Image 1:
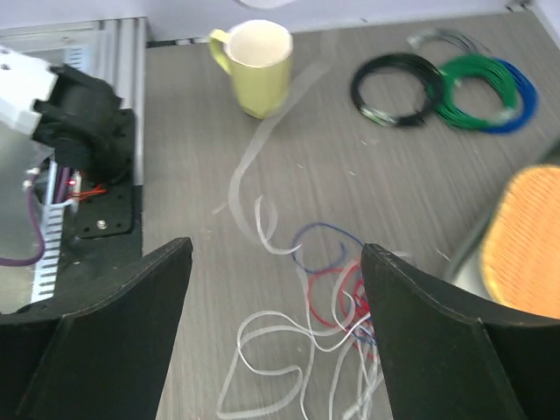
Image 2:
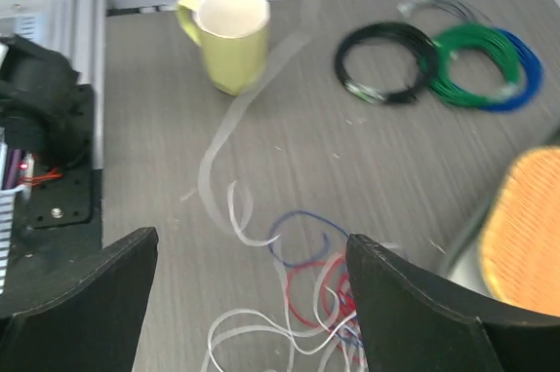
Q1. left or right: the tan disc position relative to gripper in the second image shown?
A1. Right

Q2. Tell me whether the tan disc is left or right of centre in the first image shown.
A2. Right

